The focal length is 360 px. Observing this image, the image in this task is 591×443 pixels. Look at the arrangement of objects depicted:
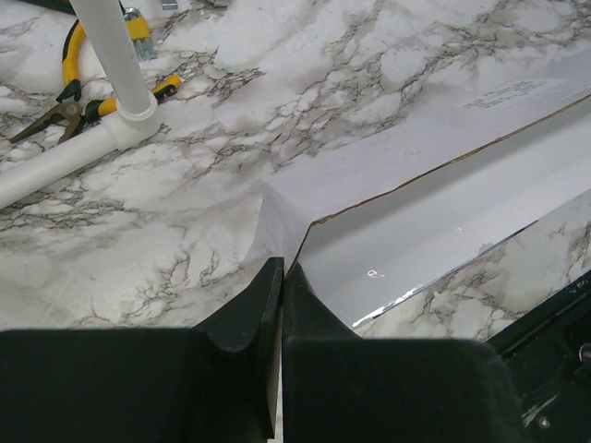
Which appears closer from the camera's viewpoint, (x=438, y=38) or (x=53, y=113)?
(x=53, y=113)

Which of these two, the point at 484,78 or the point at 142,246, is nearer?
the point at 142,246

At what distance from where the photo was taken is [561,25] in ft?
1.694

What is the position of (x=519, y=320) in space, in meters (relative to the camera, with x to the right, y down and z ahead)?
(0.256, 0.110, 0.414)

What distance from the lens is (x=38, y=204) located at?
1.072 ft

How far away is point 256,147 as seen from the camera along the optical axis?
1.255 ft

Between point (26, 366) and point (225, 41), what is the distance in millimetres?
429

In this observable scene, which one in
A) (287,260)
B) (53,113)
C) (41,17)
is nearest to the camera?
(287,260)

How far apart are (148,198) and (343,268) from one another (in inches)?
10.14

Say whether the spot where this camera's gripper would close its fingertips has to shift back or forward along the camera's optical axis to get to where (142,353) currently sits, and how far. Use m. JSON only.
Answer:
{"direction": "back", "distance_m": 0.117}

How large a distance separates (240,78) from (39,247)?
25.7 centimetres

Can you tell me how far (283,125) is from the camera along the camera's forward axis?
0.394 metres

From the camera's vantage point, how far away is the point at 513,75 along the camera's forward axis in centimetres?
47.9

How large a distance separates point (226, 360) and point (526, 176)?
200mm

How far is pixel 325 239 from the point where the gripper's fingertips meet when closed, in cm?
2.3

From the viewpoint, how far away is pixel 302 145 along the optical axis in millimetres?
394

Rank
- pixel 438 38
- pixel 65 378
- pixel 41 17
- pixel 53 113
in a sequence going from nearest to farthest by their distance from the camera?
pixel 65 378 < pixel 53 113 < pixel 41 17 < pixel 438 38

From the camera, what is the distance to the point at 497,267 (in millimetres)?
420

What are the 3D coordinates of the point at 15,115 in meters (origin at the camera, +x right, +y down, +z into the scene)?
(-0.266, -0.104, 0.336)

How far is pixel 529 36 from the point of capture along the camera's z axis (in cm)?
49.9

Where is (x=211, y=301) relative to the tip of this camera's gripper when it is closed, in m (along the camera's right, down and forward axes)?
(-0.076, 0.053, 0.195)

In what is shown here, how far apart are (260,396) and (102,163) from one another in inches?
13.70

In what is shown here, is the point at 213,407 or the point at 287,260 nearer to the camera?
the point at 213,407

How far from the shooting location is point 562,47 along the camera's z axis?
50.9 cm

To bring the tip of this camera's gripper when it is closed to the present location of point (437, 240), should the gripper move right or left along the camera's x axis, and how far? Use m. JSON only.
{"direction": "right", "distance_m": 0.071}

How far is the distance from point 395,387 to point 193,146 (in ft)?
1.211

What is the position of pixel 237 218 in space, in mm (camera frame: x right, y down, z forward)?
(-60, -8, 365)
